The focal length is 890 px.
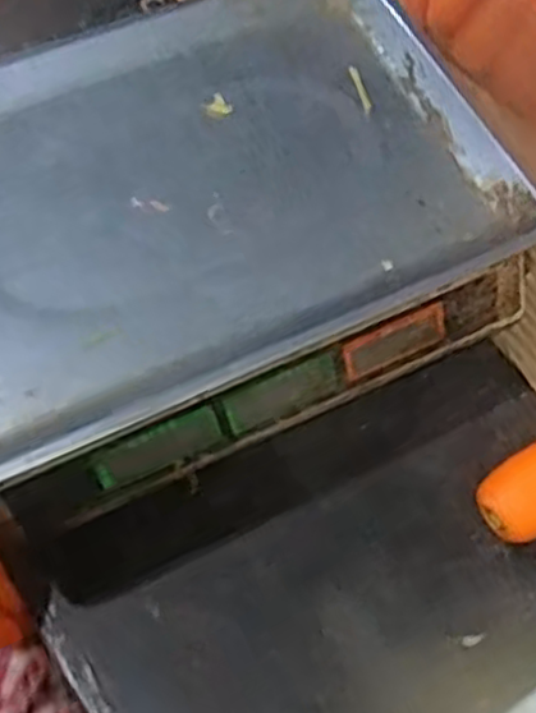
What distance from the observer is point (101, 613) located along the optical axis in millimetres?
471

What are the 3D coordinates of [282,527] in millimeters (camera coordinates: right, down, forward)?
(9, 92, 491)

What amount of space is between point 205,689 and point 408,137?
310 millimetres

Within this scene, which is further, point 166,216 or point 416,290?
point 166,216

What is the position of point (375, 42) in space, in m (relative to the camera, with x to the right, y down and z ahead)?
(0.064, -0.186, 0.519)

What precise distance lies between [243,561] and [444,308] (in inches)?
6.84

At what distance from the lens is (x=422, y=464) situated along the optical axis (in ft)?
1.655

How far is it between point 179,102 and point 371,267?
0.507 ft

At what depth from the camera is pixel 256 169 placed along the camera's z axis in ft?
1.623

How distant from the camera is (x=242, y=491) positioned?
511mm

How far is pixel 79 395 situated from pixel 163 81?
0.200 m

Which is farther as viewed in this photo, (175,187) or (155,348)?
(175,187)

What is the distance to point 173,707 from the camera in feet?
1.484

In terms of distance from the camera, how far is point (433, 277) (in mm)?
439

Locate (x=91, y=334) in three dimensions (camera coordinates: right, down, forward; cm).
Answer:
(-8.5, -1.2, 45.1)

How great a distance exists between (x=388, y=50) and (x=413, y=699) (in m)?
0.357

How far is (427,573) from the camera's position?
47.5 cm

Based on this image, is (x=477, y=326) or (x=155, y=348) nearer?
(x=155, y=348)

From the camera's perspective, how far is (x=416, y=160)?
1.591 ft

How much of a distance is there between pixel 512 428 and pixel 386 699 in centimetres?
16.4

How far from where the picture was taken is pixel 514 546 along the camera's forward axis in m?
0.473
